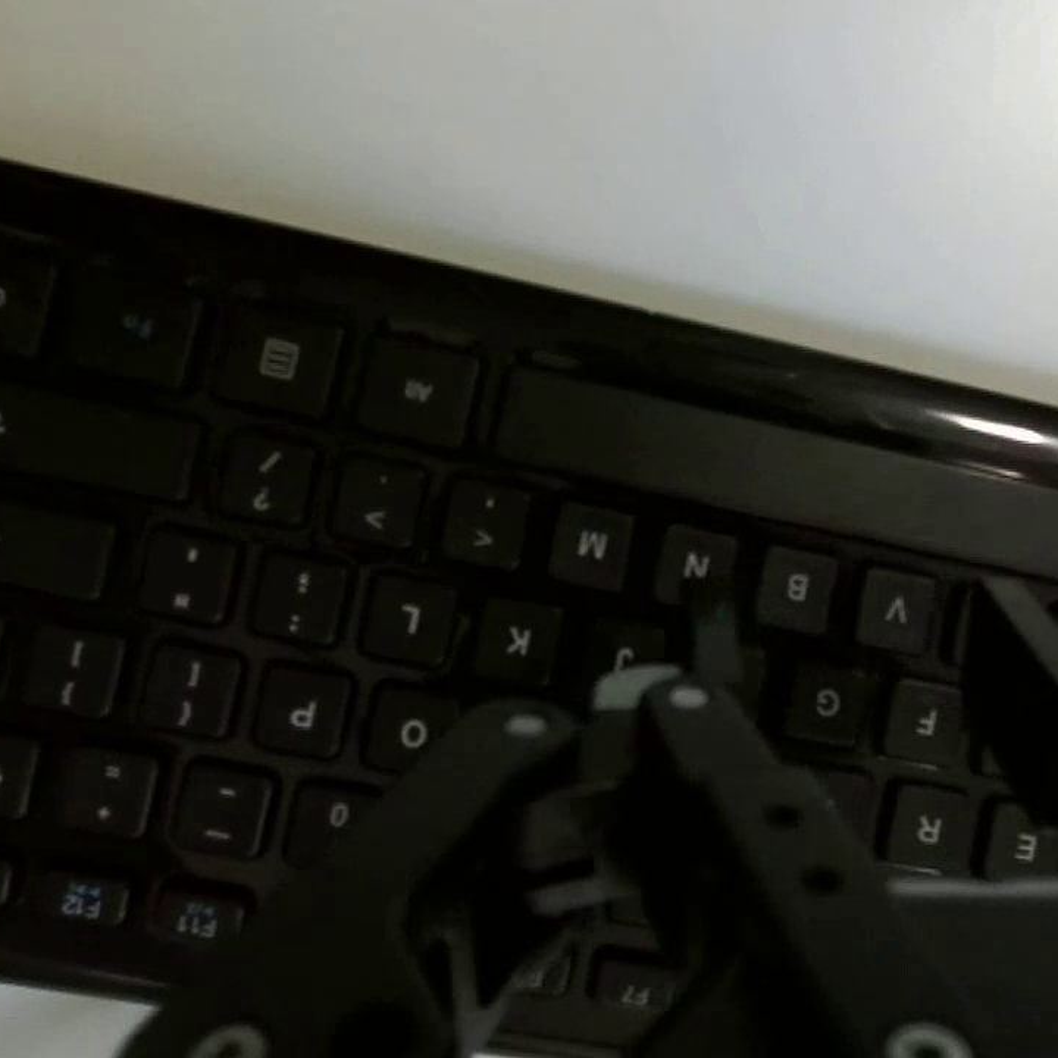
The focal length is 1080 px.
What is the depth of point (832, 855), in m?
0.092
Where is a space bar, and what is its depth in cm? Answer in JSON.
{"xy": [644, 443], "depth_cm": 19.1}
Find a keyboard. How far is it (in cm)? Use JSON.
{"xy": [193, 487], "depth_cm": 18.3}
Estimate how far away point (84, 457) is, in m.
0.180
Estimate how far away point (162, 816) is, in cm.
18.3
